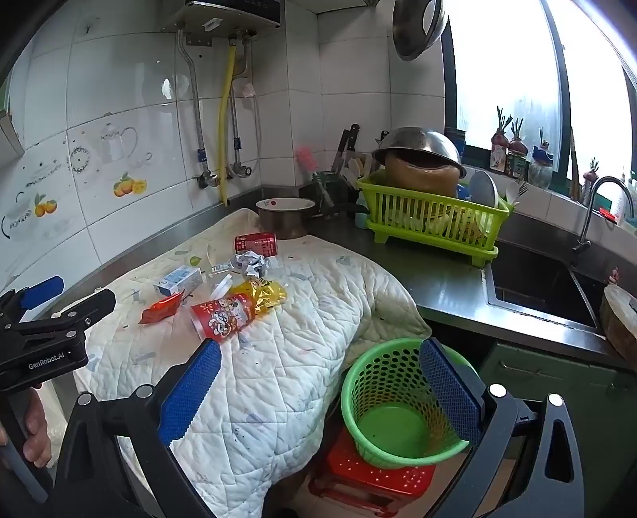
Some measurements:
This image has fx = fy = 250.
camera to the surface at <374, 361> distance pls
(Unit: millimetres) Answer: About 464 millimetres.
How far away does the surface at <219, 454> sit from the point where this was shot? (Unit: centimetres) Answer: About 23.1 centimetres.
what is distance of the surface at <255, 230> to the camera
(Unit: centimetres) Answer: About 80.1 centimetres.
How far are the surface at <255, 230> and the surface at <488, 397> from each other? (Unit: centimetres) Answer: About 80.7 centimetres.
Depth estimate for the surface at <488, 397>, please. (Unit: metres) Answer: About 0.062 metres.
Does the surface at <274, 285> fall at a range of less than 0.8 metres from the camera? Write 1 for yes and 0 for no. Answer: 1
